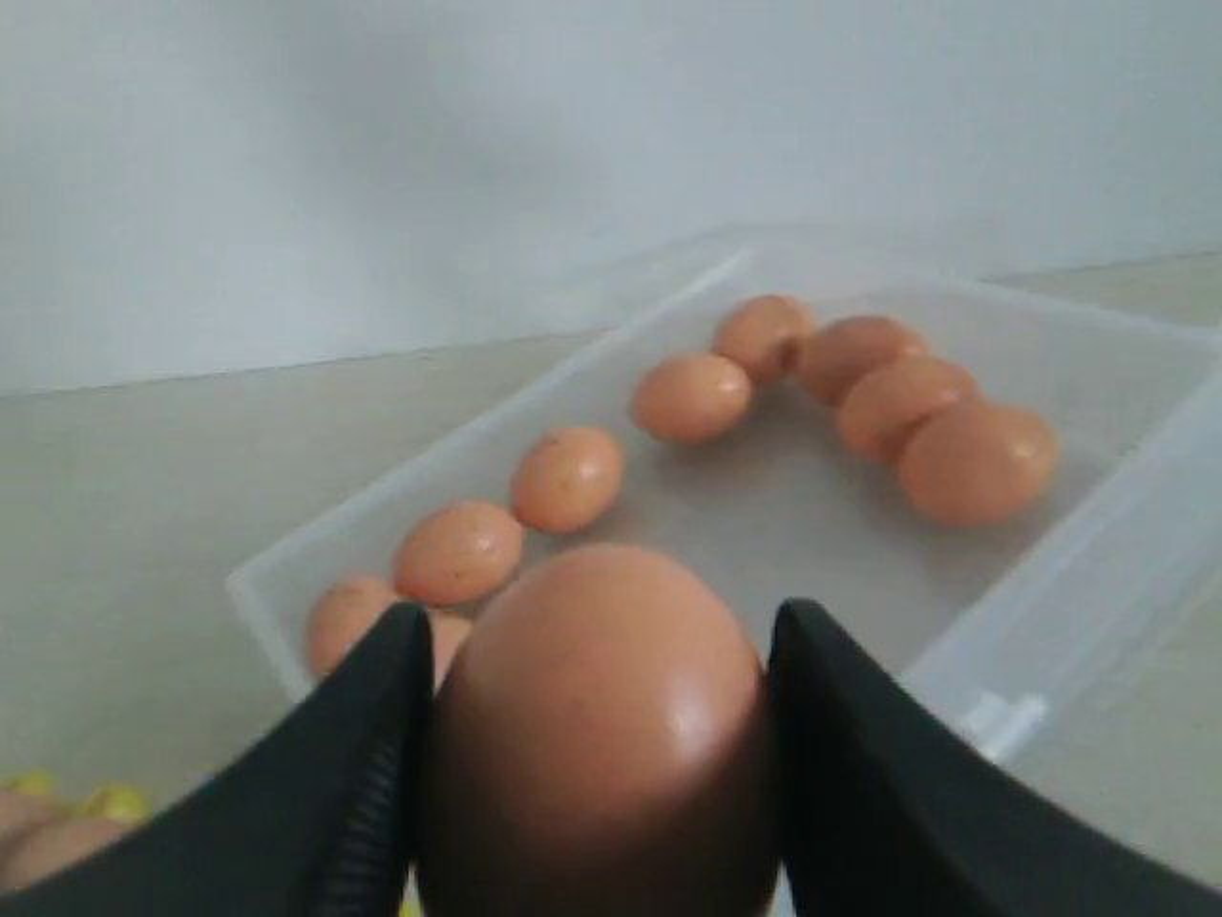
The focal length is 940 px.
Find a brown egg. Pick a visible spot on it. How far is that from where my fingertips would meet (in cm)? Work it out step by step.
Where the fingertips would meet: at (604, 670), depth ≈ 12.0 cm
Brown egg: at (600, 784), depth ≈ 9.0 cm
Ahead = object depth - fingertip depth = 9.0 - 12.0 = -3.0 cm
Right of the fingertips ≈ 0.0 cm
Down from the fingertips ≈ 0.3 cm
Straight-line distance = √(ahead² + right² + down²) = √((-3.0)² + 0.0² + 0.3²) = 3.0 cm
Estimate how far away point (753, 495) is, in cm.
43.5
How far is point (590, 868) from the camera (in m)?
0.09
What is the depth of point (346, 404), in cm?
61.7
